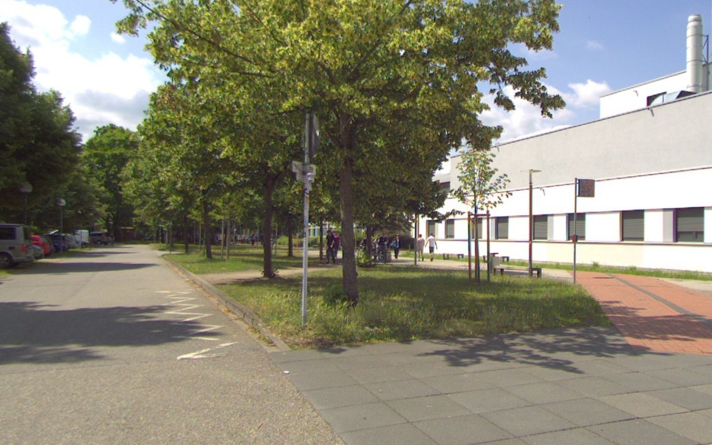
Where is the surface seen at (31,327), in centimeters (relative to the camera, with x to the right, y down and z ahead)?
(-471, 147, 850)

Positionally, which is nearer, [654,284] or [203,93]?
[203,93]

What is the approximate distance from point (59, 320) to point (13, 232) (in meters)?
20.2

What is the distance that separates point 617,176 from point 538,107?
21378mm

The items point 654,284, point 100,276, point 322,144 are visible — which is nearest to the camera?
point 322,144

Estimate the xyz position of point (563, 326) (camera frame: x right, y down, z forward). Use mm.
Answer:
(2968, 1420, 7962)

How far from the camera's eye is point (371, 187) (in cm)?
1313

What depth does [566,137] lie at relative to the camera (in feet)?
115

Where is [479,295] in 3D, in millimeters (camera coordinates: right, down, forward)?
(2585, 1470, 11768)

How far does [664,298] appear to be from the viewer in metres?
11.7

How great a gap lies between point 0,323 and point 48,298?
3.69 metres

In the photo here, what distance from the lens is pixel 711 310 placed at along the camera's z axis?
381 inches

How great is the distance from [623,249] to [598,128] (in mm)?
7989

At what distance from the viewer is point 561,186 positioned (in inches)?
1267

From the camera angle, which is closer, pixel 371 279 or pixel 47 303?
pixel 47 303

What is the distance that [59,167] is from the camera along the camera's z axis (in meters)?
29.7

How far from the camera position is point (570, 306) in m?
10.2

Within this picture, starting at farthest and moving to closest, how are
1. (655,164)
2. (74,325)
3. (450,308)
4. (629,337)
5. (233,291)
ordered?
1. (655,164)
2. (233,291)
3. (450,308)
4. (74,325)
5. (629,337)

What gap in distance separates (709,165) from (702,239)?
3.08 metres

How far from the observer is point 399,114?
9656mm

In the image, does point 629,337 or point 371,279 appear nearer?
point 629,337

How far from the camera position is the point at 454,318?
8.42m

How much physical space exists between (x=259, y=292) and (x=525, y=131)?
105ft
